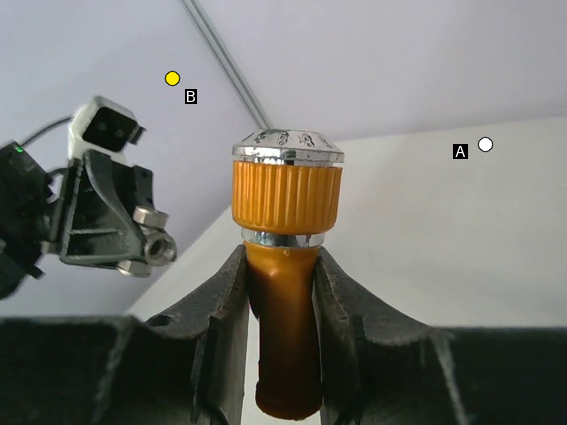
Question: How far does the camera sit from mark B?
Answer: 85.7 cm.

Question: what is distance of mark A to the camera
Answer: 56.9 cm.

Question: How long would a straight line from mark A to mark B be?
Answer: 71.4 cm.

